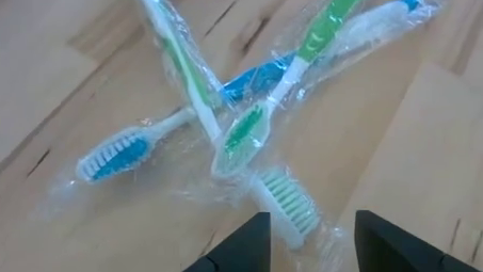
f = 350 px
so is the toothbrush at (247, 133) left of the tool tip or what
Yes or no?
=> yes
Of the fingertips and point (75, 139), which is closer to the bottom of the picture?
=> the fingertips
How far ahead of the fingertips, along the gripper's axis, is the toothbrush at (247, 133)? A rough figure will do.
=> around 3 centimetres
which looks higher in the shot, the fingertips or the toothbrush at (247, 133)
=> the toothbrush at (247, 133)
